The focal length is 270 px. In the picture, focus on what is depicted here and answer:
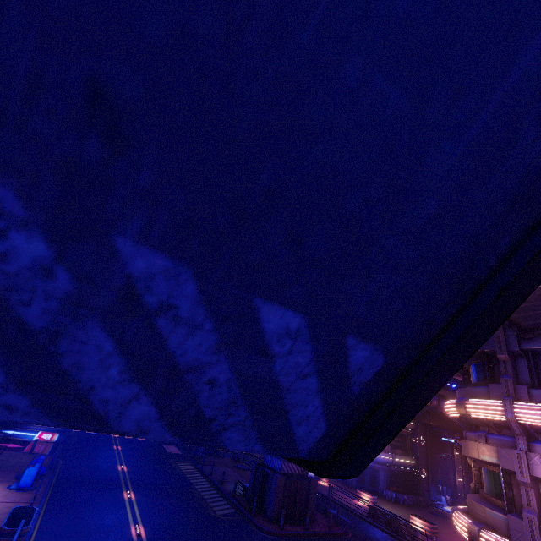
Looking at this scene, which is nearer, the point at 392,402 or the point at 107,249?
the point at 107,249

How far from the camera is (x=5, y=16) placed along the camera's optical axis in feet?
1.60

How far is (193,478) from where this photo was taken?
25.6 meters

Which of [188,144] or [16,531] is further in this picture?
[16,531]

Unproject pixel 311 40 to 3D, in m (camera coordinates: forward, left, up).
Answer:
(0.61, -0.09, 0.52)

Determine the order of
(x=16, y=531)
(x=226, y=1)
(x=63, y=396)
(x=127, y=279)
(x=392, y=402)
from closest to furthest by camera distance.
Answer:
(x=226, y=1), (x=127, y=279), (x=63, y=396), (x=392, y=402), (x=16, y=531)

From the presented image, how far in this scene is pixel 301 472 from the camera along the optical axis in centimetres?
2203

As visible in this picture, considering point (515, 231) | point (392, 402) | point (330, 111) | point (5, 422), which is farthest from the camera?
point (5, 422)

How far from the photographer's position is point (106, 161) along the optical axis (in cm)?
61

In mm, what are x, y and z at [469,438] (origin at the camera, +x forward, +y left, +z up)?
(13203, -9717, -8190)

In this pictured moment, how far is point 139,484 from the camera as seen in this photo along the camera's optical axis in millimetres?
21234

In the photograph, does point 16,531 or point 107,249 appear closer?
point 107,249

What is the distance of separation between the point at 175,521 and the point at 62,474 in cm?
1000

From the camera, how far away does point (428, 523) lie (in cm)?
2397

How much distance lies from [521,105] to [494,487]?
1751cm

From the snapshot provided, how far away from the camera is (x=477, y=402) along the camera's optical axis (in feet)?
39.5

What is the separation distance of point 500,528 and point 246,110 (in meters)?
17.0

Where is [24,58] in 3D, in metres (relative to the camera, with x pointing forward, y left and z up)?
(0.52, 0.47, 0.40)

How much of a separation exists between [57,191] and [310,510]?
2795cm

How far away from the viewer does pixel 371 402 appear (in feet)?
4.08

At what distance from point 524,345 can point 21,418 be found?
16.6 m

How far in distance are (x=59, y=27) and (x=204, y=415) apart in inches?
45.1

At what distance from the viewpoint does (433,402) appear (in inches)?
1226
